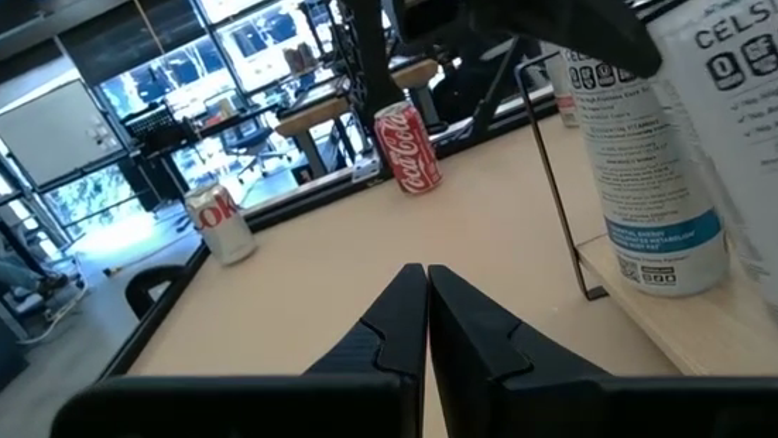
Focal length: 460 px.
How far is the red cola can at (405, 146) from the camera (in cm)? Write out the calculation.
Actual size: about 13.8 cm
Edge pixels: (389, 105), (424, 193)
Size in pixels = sqrt((424 - 389)^2 + (193 - 105)^2) = 95 px
Distance = focal length * actual size / size in pixels = 460 * 13.8 / 95 = 66.8 cm
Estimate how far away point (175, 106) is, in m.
4.70
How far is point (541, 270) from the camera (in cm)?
41.4
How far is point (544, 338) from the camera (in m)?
0.07
